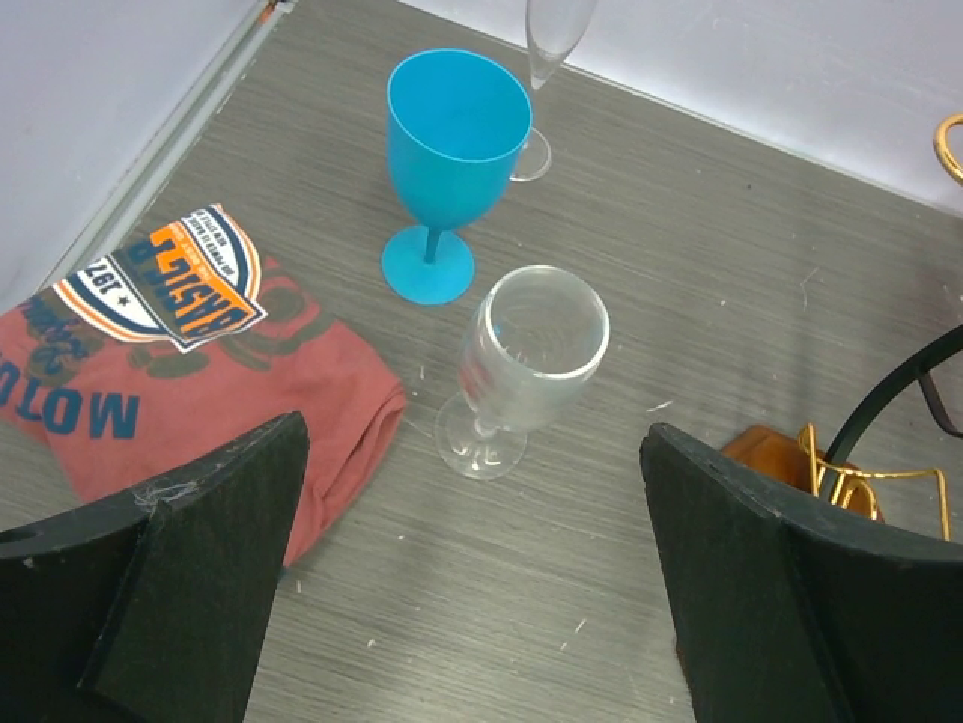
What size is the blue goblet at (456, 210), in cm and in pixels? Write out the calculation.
Physical span ≈ 18.0 cm
Endpoints: (454, 298), (461, 49)
Span in the image = √((461 − 454)² + (298 − 49)²) = 249 px
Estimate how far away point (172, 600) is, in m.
0.085
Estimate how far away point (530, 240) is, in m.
0.501
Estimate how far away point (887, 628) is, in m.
0.061
